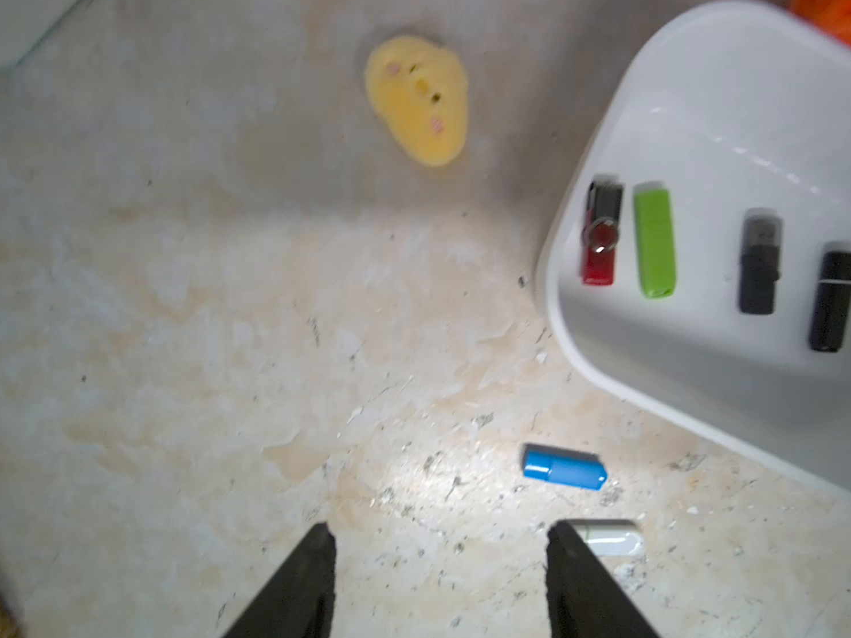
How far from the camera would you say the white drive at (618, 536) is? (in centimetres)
Depth: 25.1 centimetres.
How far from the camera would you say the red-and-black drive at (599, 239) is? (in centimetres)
Depth: 22.4 centimetres.
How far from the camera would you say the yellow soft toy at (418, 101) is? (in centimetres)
Depth: 19.6 centimetres.
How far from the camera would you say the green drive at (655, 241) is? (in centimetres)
Depth: 22.4 centimetres.
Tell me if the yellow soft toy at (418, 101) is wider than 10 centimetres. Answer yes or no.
no
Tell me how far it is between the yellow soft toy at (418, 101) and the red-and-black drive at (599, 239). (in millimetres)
I'd say 122 millimetres.
